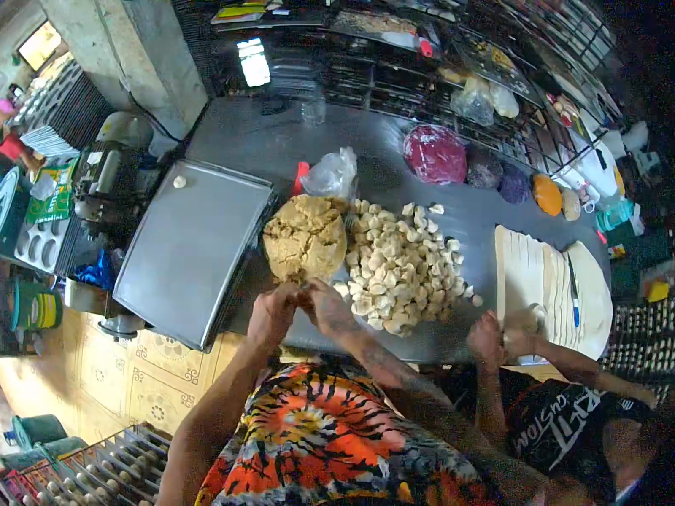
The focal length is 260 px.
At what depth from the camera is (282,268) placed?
609 millimetres

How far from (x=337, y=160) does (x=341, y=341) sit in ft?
1.691

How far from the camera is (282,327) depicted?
457 millimetres

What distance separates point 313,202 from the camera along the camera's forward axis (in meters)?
0.628

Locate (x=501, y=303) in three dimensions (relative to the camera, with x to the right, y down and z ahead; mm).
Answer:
(503, 149, 661)

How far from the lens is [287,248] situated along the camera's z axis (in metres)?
0.606

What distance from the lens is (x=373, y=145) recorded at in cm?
76.1

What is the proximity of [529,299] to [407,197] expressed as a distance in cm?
52.3

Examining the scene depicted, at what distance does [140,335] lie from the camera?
3.777 ft

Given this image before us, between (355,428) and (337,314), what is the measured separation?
21.8 cm

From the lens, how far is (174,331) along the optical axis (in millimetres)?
542

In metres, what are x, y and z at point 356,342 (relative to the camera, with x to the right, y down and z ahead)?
(0.037, 0.162, 0.454)

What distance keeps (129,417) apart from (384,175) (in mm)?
2030

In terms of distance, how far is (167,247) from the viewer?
587 mm

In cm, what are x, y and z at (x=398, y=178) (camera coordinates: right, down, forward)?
(19.0, -22.7, 75.6)

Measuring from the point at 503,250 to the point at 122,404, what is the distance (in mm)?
2231

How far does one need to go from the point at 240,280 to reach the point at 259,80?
58.2 cm

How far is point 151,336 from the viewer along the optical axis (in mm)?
1177
